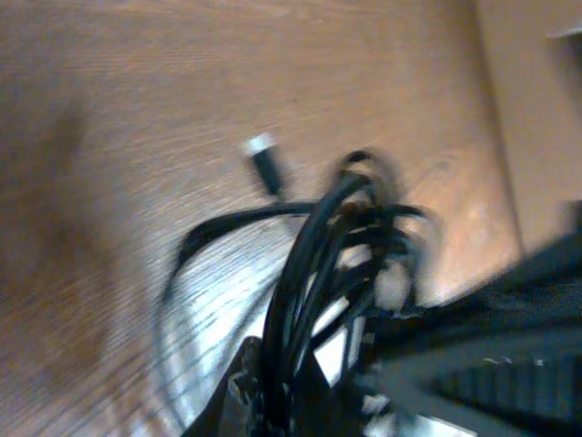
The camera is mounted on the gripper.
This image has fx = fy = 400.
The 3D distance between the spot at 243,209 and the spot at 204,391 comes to 3 in.
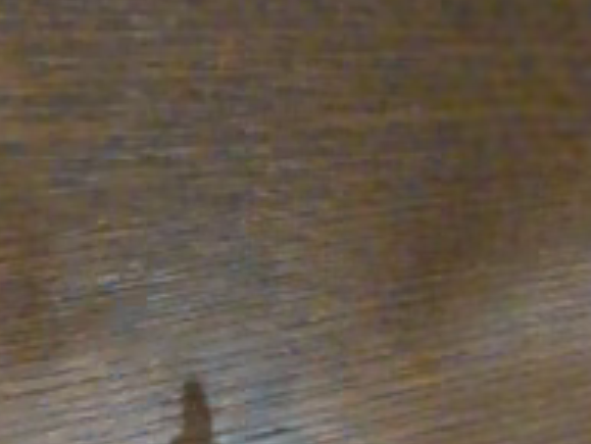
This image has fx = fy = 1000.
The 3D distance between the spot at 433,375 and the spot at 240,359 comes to 1 in.
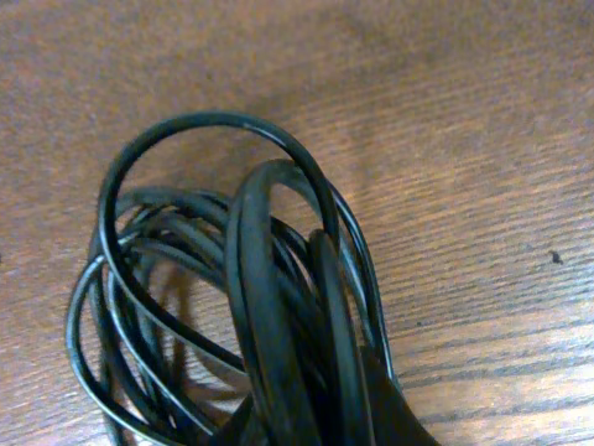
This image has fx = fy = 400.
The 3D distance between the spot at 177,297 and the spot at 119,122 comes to 2 in.
